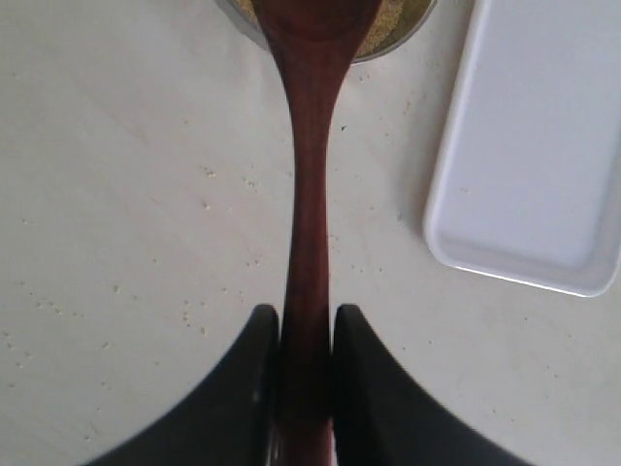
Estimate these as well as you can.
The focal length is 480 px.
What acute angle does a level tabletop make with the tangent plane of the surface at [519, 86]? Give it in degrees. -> 1
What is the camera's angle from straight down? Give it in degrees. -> 22
